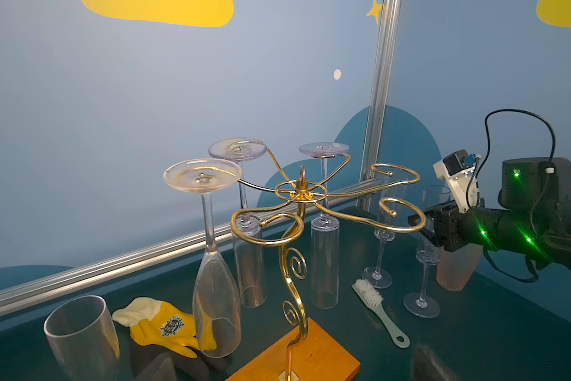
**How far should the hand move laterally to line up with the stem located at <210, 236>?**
7.9 centimetres left.

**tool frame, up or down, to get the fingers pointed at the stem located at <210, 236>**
Down.

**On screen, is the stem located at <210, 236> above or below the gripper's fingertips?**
Above.

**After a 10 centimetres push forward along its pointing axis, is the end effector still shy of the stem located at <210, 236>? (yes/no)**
Yes.

